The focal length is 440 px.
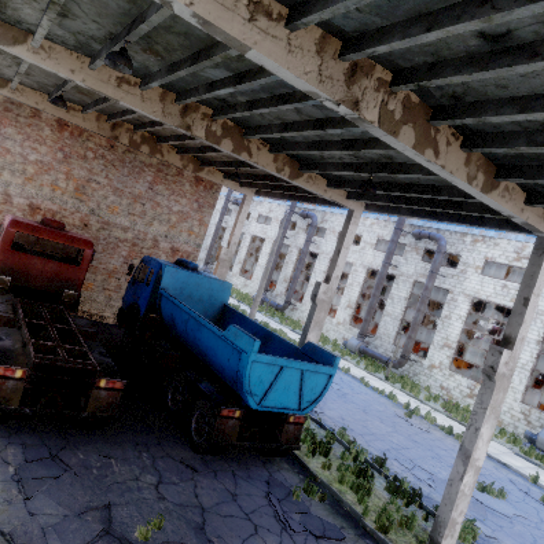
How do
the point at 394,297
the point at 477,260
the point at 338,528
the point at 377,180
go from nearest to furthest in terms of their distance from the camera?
1. the point at 338,528
2. the point at 377,180
3. the point at 477,260
4. the point at 394,297

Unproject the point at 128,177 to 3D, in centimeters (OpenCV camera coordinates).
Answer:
(-625, -411, 1818)

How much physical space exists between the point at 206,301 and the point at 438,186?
8.39m

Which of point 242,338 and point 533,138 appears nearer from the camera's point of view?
point 533,138

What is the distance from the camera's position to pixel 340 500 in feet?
37.5

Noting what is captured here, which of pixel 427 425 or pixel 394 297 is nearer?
pixel 427 425

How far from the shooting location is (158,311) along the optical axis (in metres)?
14.5

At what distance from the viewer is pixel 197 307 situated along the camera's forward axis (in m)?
15.4

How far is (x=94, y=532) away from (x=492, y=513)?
1239 centimetres

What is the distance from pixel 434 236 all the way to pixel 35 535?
30.8m

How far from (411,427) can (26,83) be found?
20.8 metres

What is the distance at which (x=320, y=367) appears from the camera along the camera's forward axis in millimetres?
11421

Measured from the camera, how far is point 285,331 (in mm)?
34702

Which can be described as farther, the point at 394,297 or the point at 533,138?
the point at 394,297

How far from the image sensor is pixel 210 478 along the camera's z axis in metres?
10.1

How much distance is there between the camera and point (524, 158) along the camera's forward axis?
8407mm

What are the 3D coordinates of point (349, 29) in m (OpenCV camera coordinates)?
(1.03, -3.29, 5.91)

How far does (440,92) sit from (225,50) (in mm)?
3458

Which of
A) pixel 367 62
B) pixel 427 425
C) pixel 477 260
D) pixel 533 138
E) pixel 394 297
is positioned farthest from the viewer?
pixel 394 297

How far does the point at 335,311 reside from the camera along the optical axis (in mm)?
43712

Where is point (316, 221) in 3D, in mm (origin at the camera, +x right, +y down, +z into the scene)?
(4064, -4954, 42767)

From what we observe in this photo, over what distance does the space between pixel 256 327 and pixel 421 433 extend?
10421mm

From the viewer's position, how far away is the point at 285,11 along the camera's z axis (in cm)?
557
